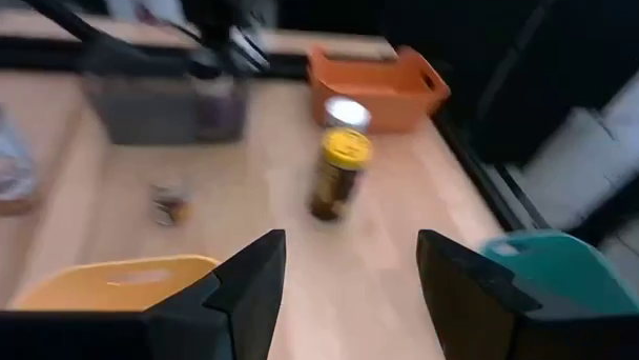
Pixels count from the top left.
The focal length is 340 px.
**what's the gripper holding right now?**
nothing, it's empty

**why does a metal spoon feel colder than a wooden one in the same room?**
metal conducts heat away from your hand faster than wood does.

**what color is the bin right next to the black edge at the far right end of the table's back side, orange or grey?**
orange

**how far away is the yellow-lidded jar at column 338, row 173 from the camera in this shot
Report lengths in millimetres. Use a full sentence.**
From the viewpoint of this photo, the yellow-lidded jar at column 338, row 173 is 349 millimeters away.

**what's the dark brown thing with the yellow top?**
a jar

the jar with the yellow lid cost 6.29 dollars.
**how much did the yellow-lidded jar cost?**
it cost 6.29 dollars.

